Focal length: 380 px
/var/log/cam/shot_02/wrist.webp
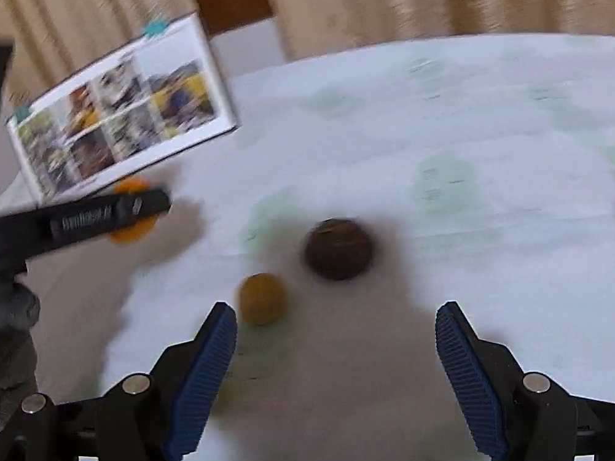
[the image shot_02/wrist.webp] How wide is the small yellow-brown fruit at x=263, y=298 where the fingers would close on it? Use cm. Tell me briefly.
2.7 cm wide.

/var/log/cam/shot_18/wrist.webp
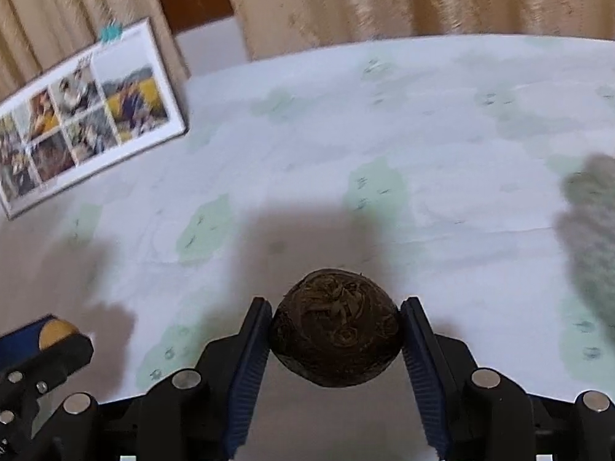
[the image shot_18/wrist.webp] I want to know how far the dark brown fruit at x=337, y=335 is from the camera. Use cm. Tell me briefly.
10.3 cm from the camera.

